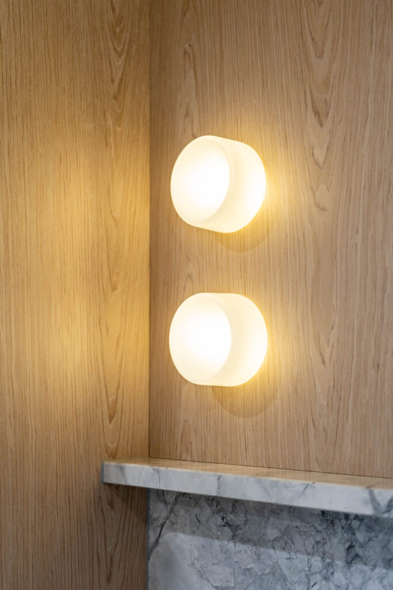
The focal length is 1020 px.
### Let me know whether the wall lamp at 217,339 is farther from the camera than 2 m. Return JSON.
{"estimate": false}

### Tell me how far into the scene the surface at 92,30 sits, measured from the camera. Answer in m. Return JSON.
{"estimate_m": 1.62}

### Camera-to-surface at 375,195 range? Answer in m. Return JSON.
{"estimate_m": 1.46}

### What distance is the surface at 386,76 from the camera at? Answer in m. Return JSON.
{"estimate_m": 1.45}

